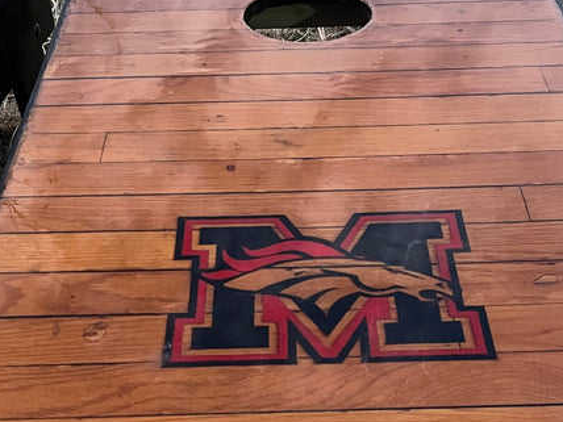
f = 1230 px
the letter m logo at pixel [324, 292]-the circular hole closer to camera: The letter m logo
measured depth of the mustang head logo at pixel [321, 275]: 1054 millimetres
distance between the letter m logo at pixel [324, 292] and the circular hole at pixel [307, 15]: 555 millimetres
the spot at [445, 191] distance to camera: 1137 millimetres
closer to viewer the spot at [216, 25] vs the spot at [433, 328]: The spot at [433, 328]
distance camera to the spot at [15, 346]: 1002 millimetres
